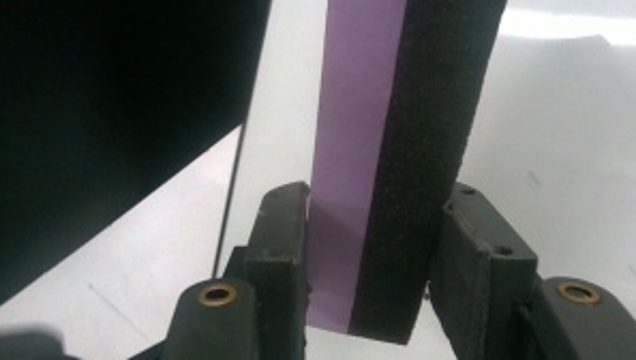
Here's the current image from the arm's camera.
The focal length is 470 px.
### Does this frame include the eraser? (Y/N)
Y.

